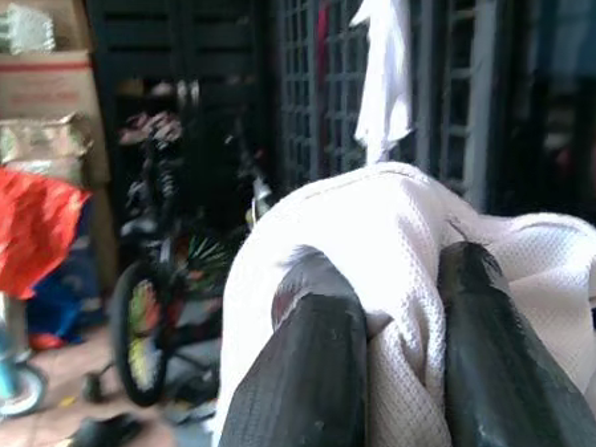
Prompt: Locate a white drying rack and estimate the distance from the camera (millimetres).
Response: no white drying rack visible

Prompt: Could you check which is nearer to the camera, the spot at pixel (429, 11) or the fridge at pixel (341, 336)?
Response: not in view

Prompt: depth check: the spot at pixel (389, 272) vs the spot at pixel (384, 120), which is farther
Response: the spot at pixel (384, 120)

